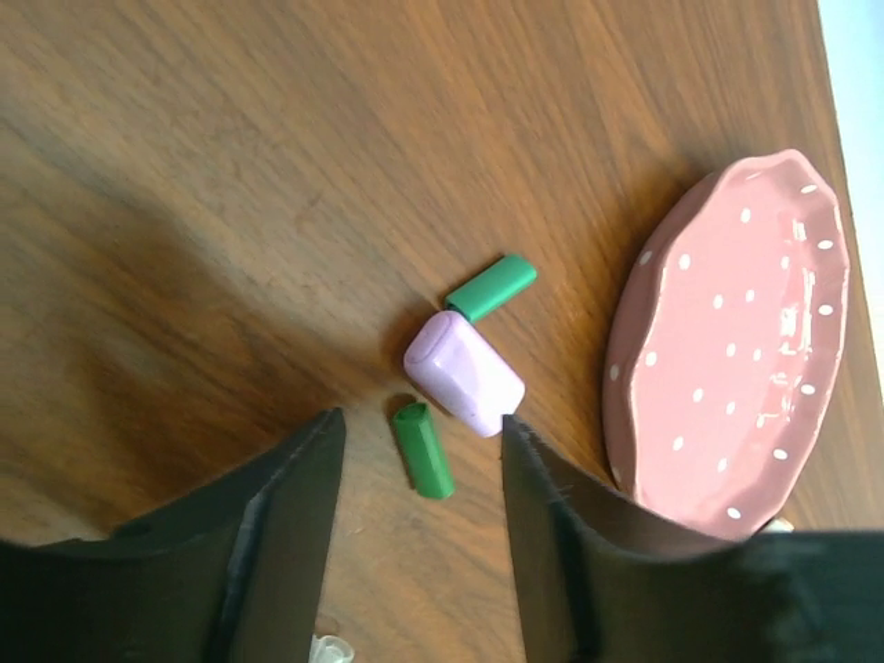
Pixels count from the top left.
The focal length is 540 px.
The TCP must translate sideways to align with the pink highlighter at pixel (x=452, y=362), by 9 mm right.
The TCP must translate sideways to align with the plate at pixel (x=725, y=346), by 142 mm right.
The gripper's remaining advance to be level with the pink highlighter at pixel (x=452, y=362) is 17 mm.
